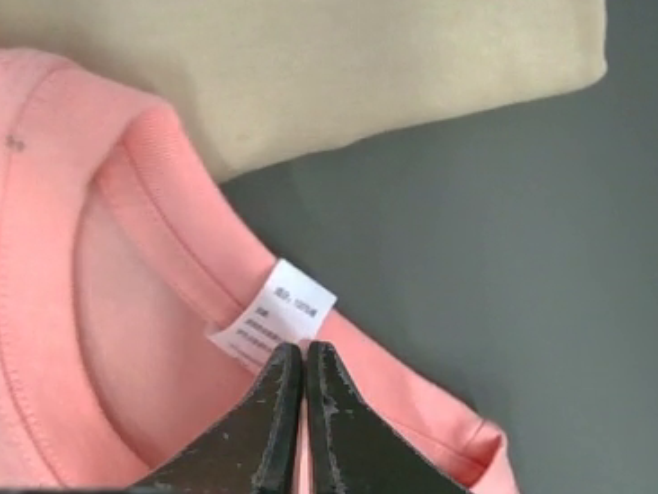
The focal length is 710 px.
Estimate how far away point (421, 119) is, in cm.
18.9
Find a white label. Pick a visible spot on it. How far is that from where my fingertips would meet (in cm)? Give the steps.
Where the fingertips would meet: at (304, 355), depth ≈ 14.9 cm
White label: at (272, 313), depth ≈ 19.5 cm
Forward = object depth - fingertip depth = 19.5 - 14.9 = 4.6 cm
Right of the fingertips ≈ -1.0 cm
Down from the fingertips ≈ -0.5 cm
Distance = √(forward² + right² + down²) = √(4.6² + (-1.0)² + (-0.5)²) = 4.7 cm
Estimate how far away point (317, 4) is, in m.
0.168
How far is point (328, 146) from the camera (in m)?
0.186
